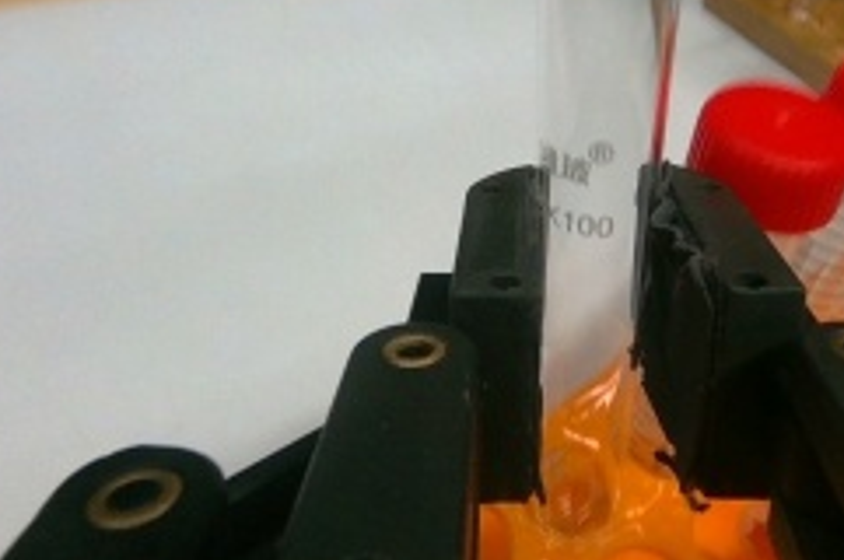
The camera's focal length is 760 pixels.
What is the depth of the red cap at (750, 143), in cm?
9.2
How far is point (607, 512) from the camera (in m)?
0.130
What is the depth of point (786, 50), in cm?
33.2
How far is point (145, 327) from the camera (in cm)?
20.6
